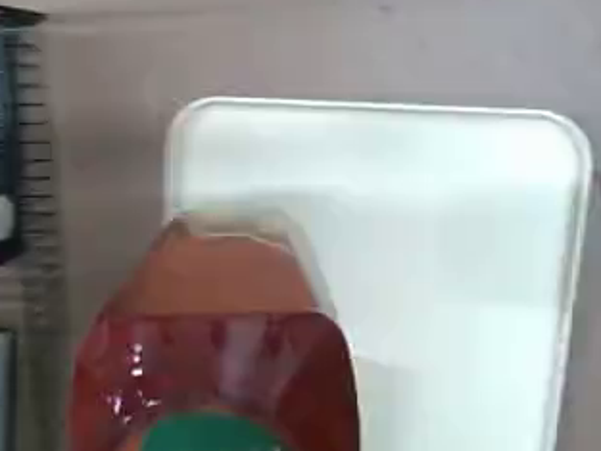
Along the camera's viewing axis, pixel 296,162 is 19 inches out.
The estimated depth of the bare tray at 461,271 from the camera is 19 inches.
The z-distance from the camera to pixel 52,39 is 20 inches.
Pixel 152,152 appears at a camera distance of 20 inches.
